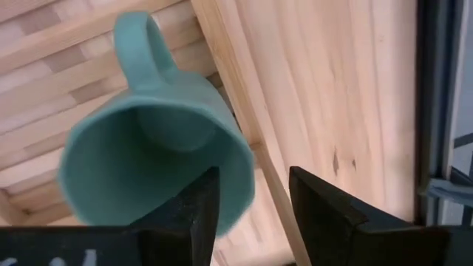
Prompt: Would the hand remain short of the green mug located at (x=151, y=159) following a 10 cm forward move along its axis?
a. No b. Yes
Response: a.

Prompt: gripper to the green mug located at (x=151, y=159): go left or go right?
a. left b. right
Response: a.

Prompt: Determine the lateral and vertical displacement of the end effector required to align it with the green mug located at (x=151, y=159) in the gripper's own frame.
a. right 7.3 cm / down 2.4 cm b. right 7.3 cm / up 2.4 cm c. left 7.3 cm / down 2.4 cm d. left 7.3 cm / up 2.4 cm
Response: c.

